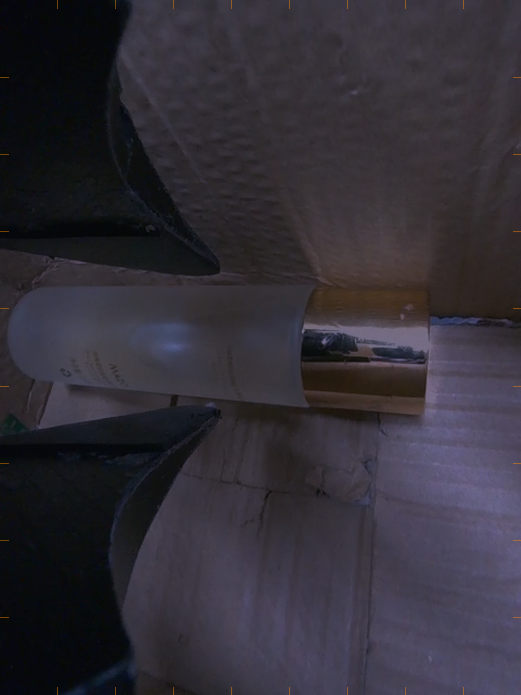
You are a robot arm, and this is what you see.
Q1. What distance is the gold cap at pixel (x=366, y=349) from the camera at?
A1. 14.1 cm

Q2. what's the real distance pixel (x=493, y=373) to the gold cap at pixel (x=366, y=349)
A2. 6.4 cm

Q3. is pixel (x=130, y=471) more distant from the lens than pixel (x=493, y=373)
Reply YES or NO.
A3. NO

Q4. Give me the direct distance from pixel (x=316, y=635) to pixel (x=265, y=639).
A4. 2.0 cm

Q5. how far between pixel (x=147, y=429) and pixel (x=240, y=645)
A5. 11.2 cm

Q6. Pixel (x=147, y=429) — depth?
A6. 11.0 cm

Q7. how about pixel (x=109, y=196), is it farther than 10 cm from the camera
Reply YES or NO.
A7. NO

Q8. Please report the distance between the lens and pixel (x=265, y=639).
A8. 16.2 cm

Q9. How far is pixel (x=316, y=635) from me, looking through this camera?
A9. 15.7 cm

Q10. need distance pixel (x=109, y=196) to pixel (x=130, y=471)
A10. 4.8 cm

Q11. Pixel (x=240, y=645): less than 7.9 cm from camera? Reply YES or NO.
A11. NO

